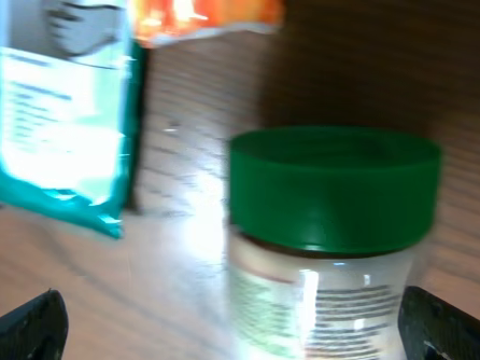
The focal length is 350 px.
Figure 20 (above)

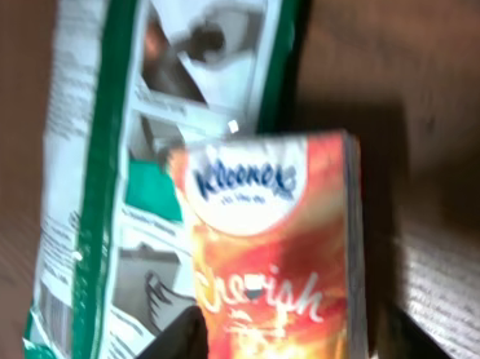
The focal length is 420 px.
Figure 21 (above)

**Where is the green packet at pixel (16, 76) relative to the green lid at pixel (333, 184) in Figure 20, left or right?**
left

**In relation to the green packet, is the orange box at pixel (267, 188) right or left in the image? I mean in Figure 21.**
right

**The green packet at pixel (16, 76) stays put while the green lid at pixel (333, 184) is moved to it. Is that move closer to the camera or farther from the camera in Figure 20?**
farther

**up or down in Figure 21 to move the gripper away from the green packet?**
down

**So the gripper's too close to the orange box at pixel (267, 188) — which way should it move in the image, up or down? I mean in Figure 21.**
down

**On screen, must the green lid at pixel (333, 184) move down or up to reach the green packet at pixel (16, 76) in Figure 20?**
up

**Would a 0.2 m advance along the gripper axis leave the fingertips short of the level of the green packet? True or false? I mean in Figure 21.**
false

